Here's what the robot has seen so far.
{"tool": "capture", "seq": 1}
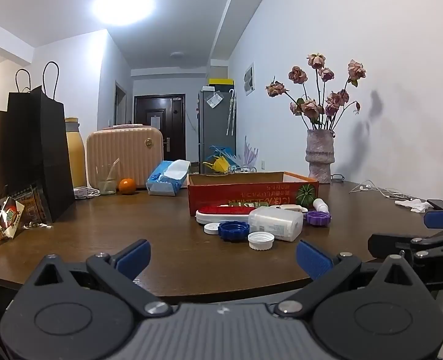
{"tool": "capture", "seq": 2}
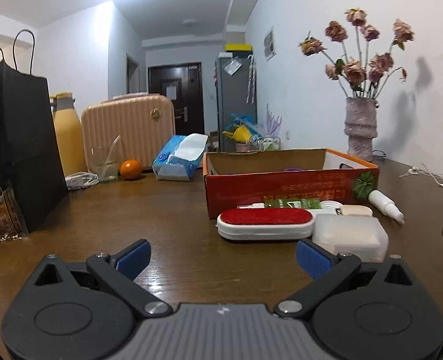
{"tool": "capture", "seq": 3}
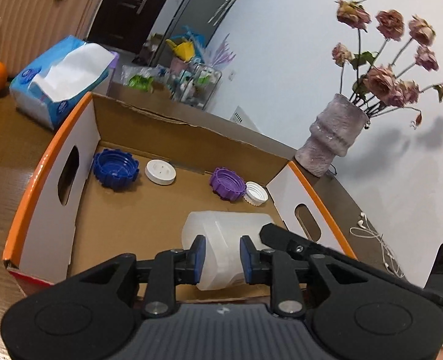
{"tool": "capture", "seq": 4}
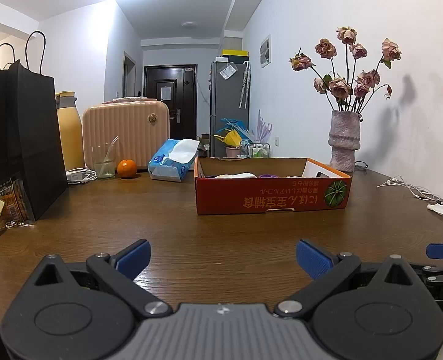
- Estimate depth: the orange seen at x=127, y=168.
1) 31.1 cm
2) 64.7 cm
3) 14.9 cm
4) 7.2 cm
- 2) 64.7 cm
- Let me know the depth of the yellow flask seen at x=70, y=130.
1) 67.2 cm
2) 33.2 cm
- 1) 67.2 cm
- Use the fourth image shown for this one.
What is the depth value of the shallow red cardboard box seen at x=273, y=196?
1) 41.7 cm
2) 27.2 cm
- 1) 41.7 cm
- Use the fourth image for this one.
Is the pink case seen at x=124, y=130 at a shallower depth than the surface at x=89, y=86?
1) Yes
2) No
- 1) Yes
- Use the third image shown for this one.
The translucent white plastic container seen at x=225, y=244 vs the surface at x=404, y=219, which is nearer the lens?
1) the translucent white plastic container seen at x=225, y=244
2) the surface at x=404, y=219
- 1) the translucent white plastic container seen at x=225, y=244
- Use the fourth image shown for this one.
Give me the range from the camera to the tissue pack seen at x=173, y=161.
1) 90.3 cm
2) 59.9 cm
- 2) 59.9 cm
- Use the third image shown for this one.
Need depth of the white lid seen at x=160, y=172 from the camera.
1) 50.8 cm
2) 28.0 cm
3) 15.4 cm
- 2) 28.0 cm
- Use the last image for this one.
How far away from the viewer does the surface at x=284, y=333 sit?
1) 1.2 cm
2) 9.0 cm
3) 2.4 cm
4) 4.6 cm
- 4) 4.6 cm
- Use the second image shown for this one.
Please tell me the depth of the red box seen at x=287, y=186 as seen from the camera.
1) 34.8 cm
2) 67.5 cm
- 1) 34.8 cm
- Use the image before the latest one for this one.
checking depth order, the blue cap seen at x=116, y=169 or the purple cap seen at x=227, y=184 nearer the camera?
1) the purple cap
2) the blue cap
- 2) the blue cap
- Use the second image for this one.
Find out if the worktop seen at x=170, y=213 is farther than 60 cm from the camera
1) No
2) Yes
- 1) No
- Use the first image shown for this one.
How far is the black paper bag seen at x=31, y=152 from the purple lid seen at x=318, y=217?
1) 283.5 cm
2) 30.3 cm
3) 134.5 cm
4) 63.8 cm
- 4) 63.8 cm
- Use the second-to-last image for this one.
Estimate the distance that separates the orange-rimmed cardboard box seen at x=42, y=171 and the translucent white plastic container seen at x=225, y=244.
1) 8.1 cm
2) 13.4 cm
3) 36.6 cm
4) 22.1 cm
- 2) 13.4 cm
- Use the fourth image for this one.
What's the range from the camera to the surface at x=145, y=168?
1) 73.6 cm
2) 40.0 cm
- 1) 73.6 cm
